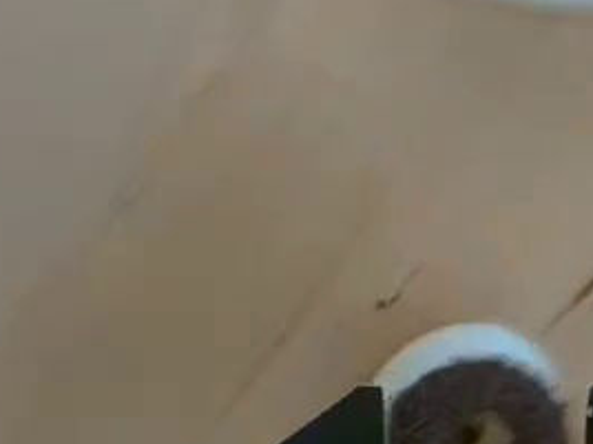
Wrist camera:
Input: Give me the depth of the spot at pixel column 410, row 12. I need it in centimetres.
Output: approximately 15.6 cm
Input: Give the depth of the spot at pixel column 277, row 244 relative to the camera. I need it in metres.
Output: approximately 0.154 m
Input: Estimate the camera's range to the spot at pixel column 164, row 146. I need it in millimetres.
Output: approximately 151 mm
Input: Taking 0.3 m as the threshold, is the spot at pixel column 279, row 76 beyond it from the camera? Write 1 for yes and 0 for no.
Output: 0
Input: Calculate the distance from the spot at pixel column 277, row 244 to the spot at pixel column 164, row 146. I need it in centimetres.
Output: approximately 3.0 cm
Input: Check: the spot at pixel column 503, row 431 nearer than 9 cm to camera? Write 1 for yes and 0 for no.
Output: 0
